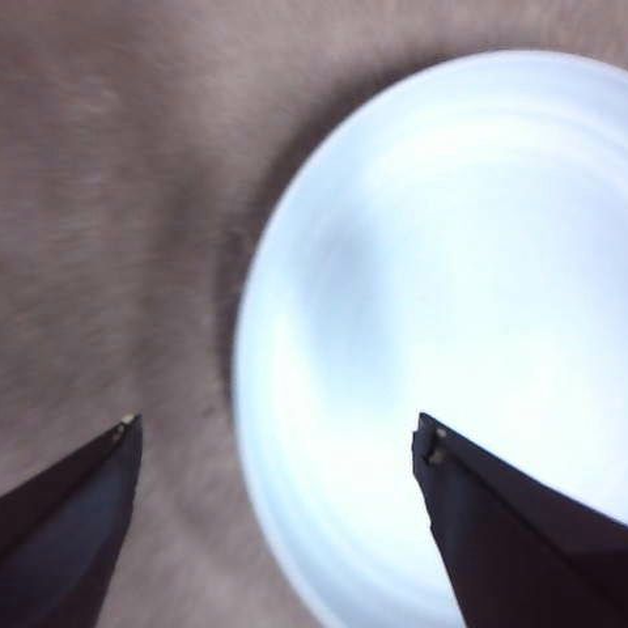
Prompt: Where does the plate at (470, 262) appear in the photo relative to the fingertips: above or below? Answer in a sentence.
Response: In the photo, the plate at (470, 262) is above the fingertips.

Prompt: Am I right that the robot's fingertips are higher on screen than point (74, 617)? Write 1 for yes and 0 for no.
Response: 1.

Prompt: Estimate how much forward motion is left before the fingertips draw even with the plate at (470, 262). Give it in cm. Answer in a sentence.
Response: The fingertips would draw even with the plate at (470, 262) after a forward move of 8.6 centimeters.

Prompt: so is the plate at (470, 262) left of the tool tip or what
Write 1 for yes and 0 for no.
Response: 0

